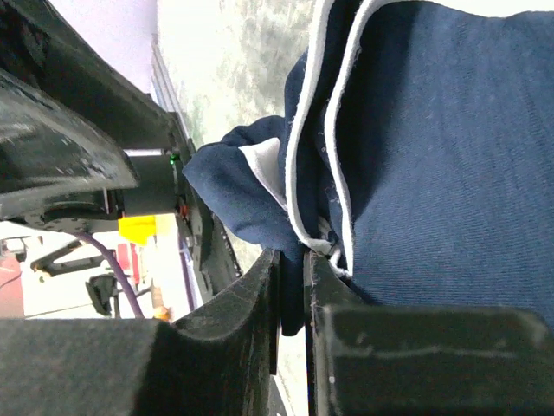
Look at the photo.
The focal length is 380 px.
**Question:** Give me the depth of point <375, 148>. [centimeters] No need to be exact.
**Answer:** 11 centimeters

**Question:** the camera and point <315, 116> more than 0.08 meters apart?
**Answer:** yes

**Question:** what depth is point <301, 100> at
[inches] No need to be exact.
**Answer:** 4 inches

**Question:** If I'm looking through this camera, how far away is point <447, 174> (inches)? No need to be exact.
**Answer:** 3 inches

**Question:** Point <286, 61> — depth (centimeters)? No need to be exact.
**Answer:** 17 centimeters

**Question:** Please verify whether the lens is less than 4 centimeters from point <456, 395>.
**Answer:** yes

